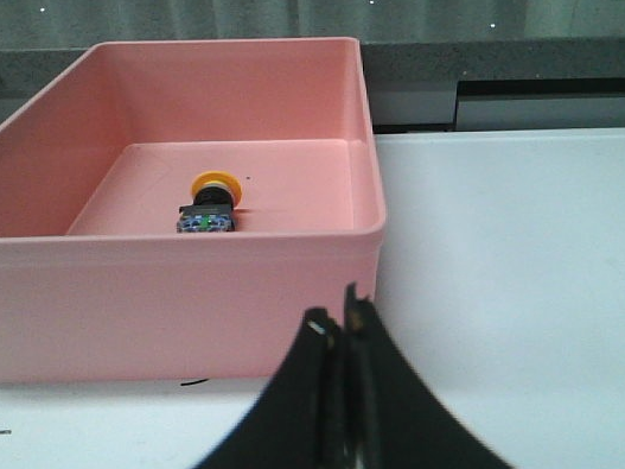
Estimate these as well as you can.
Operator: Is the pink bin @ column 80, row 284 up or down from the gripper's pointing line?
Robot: down
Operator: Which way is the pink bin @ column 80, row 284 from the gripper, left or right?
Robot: left
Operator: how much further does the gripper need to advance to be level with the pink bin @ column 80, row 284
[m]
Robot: 0.147
